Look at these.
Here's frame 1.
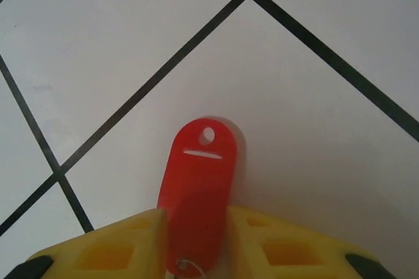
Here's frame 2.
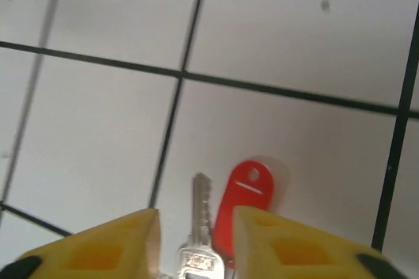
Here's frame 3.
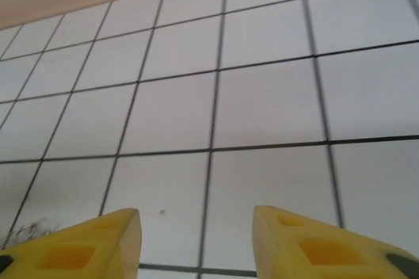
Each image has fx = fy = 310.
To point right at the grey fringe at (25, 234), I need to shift 161 millimetres to the left and 170 millimetres down.
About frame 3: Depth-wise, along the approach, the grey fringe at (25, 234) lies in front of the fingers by 145 millimetres.
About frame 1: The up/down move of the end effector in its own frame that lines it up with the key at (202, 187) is 8 millimetres up.
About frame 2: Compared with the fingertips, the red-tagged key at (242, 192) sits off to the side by 22 millimetres to the right.
